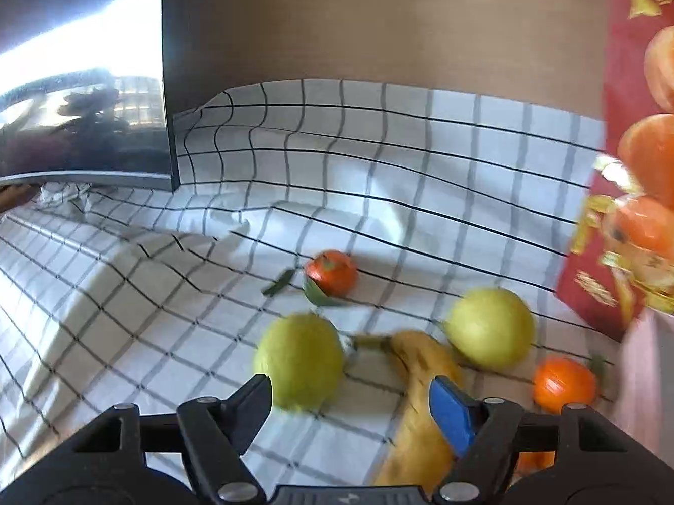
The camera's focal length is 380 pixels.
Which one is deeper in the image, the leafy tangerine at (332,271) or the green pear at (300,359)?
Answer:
leafy tangerine
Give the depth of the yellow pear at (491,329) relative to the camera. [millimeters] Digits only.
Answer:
230
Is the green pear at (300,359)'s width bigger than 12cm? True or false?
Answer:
False
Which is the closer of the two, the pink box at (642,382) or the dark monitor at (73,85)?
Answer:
pink box
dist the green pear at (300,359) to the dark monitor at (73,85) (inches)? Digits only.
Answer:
17.0
